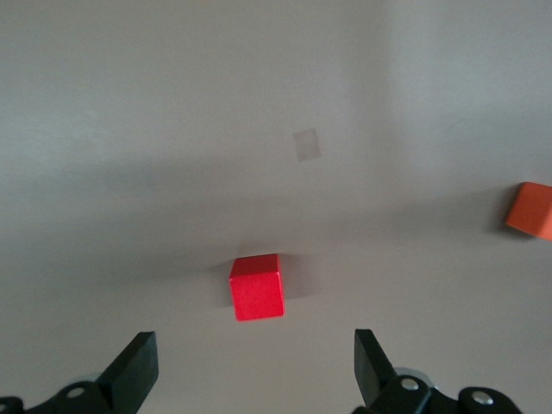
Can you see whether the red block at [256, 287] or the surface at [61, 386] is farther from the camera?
The surface at [61, 386].
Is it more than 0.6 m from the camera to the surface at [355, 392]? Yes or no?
No.
